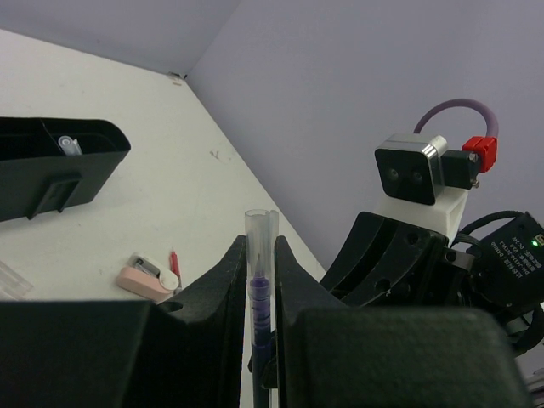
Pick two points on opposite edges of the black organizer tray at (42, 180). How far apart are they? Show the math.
Real size ≈ 10.0 cm
Opposite edges: (65, 119), (65, 207)
Size in pixels = 207 - 119 = 88 px
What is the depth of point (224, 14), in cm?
81.8
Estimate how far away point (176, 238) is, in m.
0.492
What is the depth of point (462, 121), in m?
0.636
